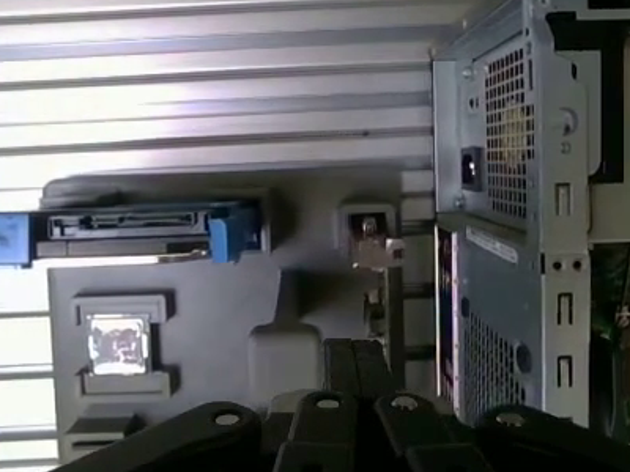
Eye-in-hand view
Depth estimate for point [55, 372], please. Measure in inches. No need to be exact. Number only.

15

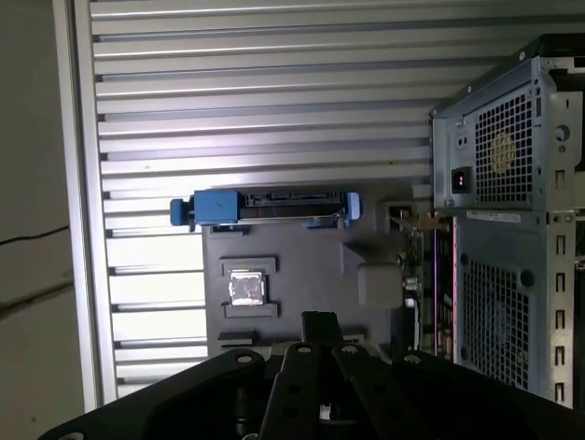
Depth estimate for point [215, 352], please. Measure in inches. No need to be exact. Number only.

15

